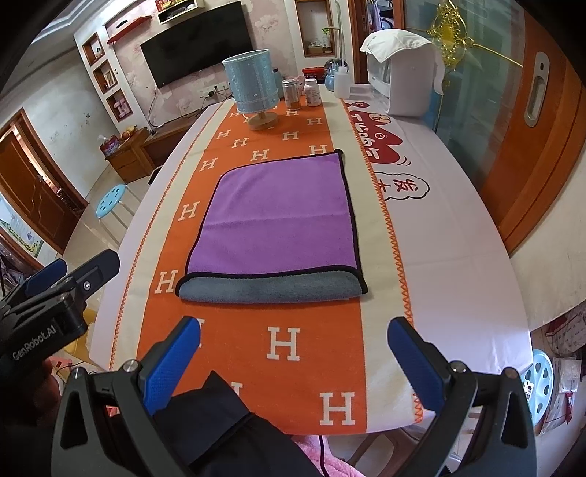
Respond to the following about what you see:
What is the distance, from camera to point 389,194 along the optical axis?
401 millimetres

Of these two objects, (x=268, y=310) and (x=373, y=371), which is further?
(x=268, y=310)

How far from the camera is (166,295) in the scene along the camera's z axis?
352 mm

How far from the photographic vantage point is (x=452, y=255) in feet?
1.024

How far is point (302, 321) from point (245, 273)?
0.117 metres

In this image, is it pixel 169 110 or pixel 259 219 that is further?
pixel 169 110

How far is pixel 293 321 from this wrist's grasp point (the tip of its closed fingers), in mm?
182

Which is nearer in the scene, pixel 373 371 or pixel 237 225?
pixel 373 371

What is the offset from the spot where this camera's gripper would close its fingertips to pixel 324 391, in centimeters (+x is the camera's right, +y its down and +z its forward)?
(3.7, 13.9, 11.4)

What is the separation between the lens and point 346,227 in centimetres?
36.6

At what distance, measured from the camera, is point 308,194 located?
418 mm

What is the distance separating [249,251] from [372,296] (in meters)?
0.207

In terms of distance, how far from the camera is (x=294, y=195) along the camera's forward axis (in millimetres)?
423

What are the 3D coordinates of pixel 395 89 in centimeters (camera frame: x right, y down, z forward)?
(29.6, -47.9, 48.3)

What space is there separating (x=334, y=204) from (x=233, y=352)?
29.8 cm

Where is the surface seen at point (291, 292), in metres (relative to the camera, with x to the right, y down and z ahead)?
(-0.004, 0.056, 0.309)

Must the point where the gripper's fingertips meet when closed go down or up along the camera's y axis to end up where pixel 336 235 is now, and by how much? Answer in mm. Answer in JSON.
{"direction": "up", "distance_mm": 65}

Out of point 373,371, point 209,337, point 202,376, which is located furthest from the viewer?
point 209,337

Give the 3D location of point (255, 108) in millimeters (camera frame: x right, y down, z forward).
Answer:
(-110, -403, 532)

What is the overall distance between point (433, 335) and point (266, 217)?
13.36 inches

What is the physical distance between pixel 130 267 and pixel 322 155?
1.654ft

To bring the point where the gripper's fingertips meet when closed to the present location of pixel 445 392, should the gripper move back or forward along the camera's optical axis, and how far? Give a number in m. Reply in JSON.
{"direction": "back", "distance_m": 0.074}

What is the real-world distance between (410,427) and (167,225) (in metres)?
0.588

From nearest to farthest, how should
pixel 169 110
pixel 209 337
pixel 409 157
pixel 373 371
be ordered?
pixel 373 371, pixel 209 337, pixel 409 157, pixel 169 110

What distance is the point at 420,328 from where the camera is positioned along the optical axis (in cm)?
26.4

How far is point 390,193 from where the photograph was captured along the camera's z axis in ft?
1.317

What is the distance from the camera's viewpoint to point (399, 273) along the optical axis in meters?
0.313
